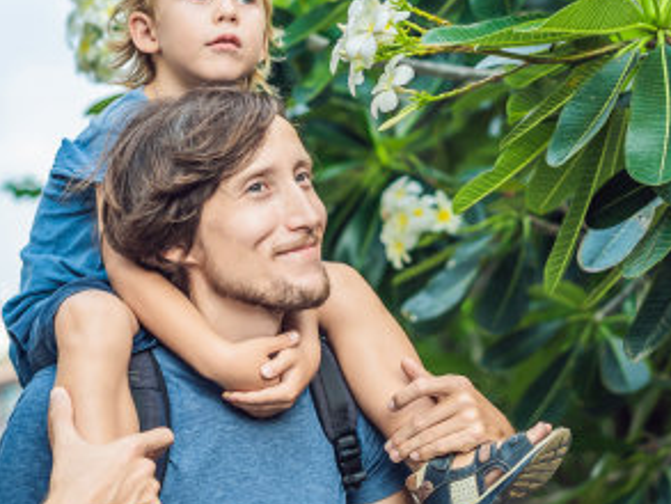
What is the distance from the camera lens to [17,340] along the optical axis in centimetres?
198

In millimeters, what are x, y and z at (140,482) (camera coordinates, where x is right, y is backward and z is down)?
(-214, -1597, 254)

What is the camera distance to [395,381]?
1981mm

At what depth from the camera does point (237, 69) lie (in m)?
2.11

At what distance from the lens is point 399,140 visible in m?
3.46

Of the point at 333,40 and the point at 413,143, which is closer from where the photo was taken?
the point at 333,40

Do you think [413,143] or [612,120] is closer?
[612,120]

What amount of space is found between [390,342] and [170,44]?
1.82ft

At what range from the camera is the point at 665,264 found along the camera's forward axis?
7.18 feet

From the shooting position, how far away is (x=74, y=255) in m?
2.00

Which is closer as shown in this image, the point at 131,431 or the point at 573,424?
the point at 131,431

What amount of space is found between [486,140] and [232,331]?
2427 mm

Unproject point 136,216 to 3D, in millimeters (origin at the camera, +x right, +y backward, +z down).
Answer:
(-254, -1846, -46)

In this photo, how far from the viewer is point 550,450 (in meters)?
1.75

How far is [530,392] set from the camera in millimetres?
3313

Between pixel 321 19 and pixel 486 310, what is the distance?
2.52 feet

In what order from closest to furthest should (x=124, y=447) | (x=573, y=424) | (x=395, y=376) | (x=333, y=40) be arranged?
(x=124, y=447) → (x=395, y=376) → (x=333, y=40) → (x=573, y=424)

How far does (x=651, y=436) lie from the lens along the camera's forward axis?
401 cm

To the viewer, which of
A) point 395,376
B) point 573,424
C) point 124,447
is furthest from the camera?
point 573,424

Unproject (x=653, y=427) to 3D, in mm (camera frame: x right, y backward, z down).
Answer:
(1012, -4480, 558)

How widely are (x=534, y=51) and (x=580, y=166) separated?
0.61 ft

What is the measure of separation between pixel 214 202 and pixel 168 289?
0.42 feet

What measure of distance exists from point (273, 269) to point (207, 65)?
413 millimetres
